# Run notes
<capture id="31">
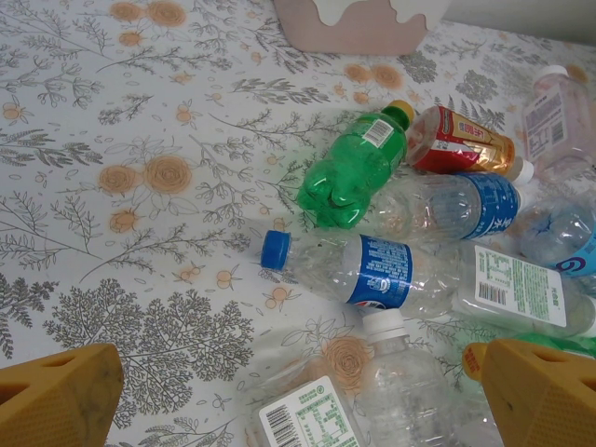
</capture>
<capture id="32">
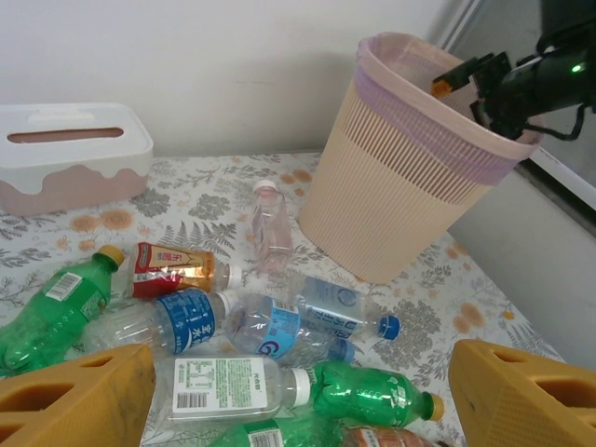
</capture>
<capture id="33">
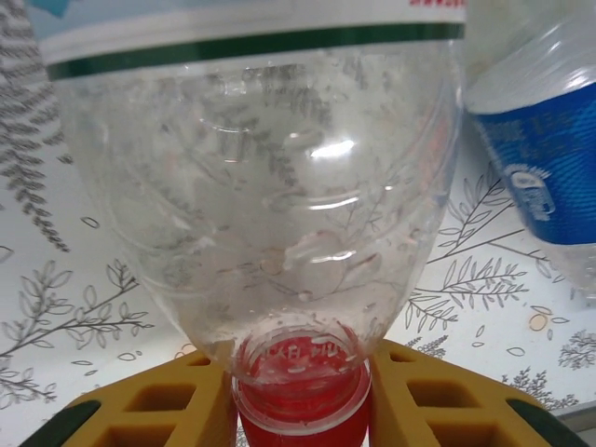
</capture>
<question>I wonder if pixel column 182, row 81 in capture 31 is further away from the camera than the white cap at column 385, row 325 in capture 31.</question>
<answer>yes</answer>
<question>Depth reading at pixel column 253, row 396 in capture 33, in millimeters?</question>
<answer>74</answer>
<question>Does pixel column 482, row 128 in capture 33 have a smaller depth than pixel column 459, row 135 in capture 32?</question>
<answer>yes</answer>
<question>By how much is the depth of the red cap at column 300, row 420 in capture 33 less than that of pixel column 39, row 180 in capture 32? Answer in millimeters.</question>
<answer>363</answer>
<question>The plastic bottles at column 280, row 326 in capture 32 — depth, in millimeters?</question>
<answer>403</answer>
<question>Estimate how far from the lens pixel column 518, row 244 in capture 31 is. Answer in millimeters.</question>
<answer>374</answer>
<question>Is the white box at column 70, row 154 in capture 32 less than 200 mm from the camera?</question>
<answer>no</answer>
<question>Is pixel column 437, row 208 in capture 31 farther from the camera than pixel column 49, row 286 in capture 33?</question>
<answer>yes</answer>
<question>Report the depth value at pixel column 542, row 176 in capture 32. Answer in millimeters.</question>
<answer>736</answer>
